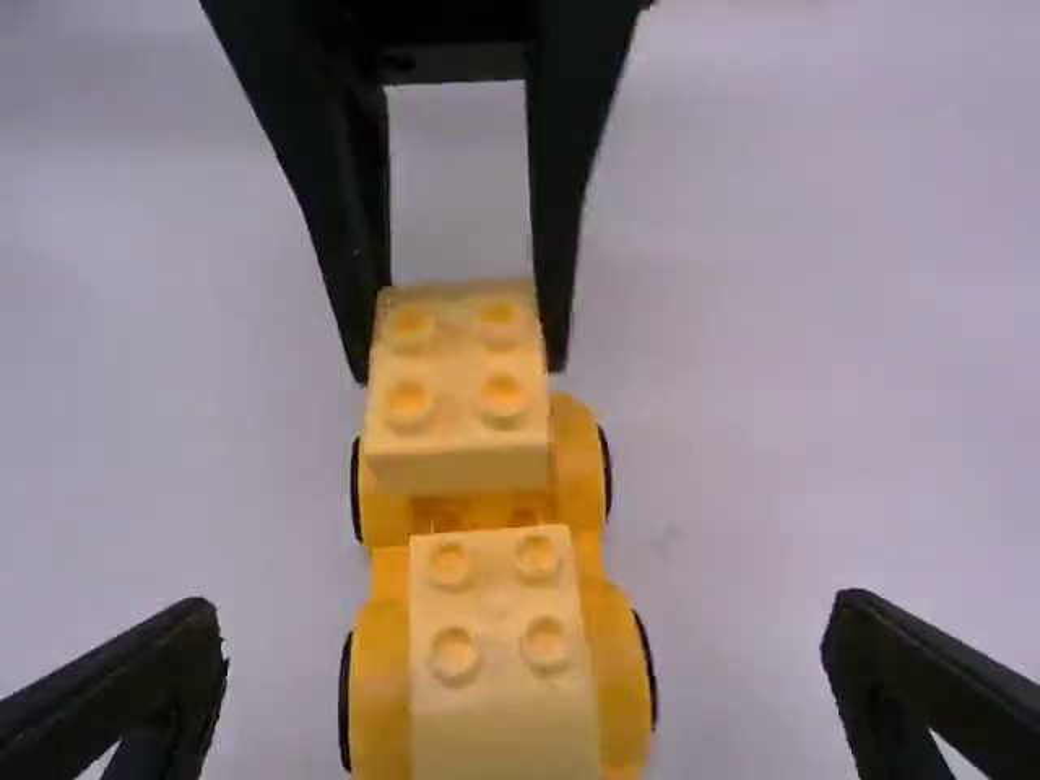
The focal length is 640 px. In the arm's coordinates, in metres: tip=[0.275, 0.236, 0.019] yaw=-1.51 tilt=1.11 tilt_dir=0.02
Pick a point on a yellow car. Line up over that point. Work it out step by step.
Yellow car: at (379, 681)
Going straight down, the gripper lands at: (518, 671)
Error right in the picture: about -0.025 m
Error up in the picture: about 0.000 m
Picture right, in the arm's axes = (cos(yaw), sin(yaw)) = (cos(-1.51), sin(-1.51)) = (0.061, -0.998)
Picture up, in the arm's axes = (-sin(yaw), cos(yaw)) = (0.998, 0.061)
Move = error right * picture right + error up * picture up = -0.025 * (0.061, -0.998) + 0.000 * (0.998, 0.061) = (-0.002, 0.025) m
New position = tip + move = (0.275, 0.236) + (-0.002, 0.025) = (0.273, 0.261) m
Distance to move = sqrt((-0.002)^2 + 0.025^2) = 0.025 m
Lined up before moving (within 0.02 m)? 0.025 >= 0.02, so no
